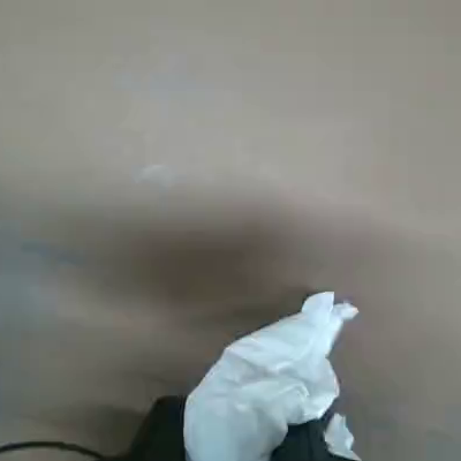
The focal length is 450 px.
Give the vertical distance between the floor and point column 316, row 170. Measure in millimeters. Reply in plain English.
It's 0 mm up.
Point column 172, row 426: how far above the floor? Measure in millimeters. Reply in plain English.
It's 50 mm up.
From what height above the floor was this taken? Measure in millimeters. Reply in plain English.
The camera is at 164 mm.
